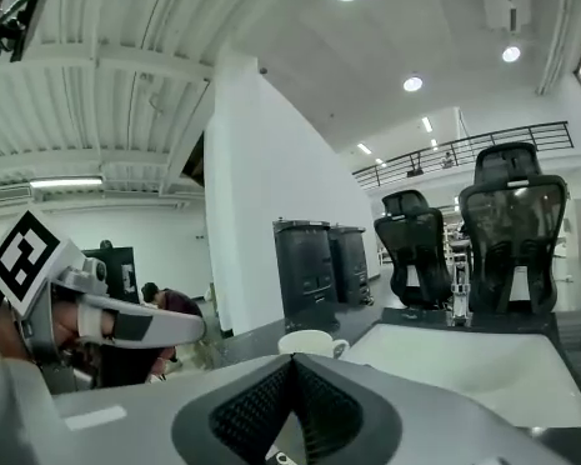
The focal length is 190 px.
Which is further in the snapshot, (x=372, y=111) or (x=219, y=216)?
(x=372, y=111)

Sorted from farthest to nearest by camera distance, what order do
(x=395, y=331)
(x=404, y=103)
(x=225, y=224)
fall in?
(x=404, y=103)
(x=225, y=224)
(x=395, y=331)

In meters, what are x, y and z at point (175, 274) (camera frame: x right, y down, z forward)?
(-2.496, 0.838, 3.667)

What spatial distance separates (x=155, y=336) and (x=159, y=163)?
325.7 cm

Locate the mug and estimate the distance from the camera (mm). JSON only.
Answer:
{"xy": [309, 341], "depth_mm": 253}

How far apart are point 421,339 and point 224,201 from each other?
1.018 metres

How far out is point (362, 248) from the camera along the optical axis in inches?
83.26

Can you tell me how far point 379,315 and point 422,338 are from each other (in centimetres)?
16.9

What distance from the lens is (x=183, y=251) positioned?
3.886 metres

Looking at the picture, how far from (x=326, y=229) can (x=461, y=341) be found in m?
1.327

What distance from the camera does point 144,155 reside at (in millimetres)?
2377

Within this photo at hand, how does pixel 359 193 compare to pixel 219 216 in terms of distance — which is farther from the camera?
pixel 359 193

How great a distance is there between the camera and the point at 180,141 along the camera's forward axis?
211.4 centimetres

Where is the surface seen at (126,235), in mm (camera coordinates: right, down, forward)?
(-3301, -51, 3171)

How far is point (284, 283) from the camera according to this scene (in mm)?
1337

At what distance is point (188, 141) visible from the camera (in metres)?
2.152

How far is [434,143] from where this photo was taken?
4869 mm

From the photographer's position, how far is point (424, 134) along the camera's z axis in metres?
4.970
